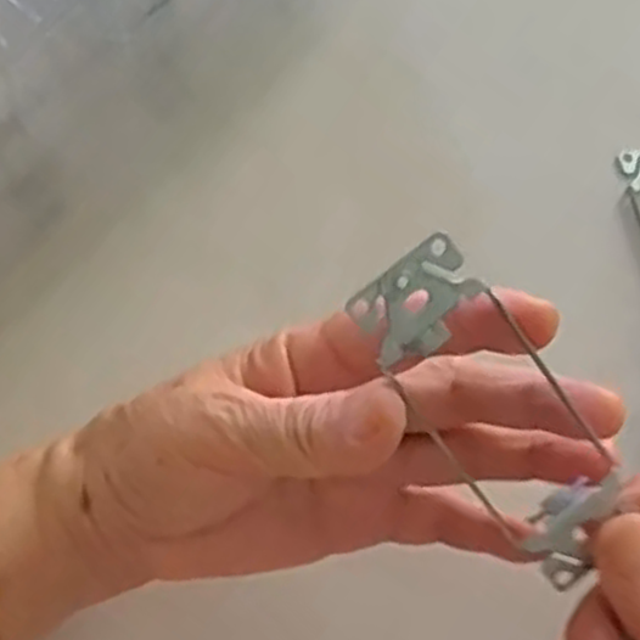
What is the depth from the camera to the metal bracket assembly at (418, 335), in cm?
25.3
